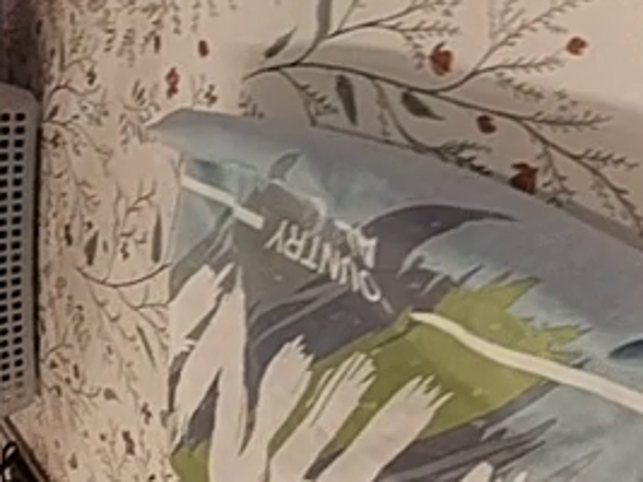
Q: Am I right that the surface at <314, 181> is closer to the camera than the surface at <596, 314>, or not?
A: No
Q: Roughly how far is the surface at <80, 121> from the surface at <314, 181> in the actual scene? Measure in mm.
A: 350
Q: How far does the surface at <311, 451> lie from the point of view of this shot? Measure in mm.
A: 291
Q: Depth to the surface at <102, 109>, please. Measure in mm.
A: 538
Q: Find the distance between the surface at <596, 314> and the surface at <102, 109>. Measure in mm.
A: 421
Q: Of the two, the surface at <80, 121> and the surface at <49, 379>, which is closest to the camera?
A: surface at <80, 121>
